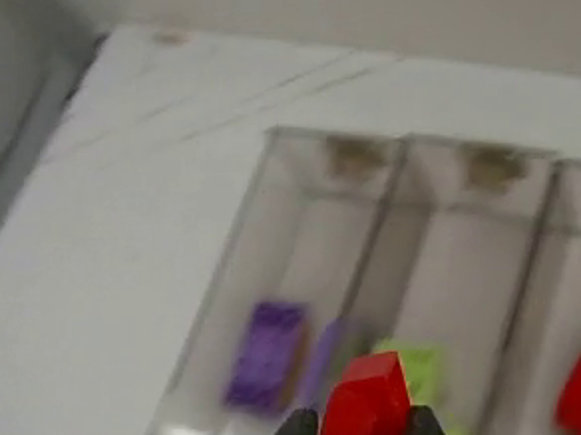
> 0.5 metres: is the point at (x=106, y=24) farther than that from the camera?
Yes
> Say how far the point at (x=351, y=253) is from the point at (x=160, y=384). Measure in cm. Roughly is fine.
The distance is about 13 centimetres.
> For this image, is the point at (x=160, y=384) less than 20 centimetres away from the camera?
No
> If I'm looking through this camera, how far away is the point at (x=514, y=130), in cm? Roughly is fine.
45 centimetres.
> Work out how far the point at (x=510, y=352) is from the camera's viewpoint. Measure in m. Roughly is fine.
Around 0.34 metres.
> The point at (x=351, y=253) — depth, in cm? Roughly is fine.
Its depth is about 45 centimetres.
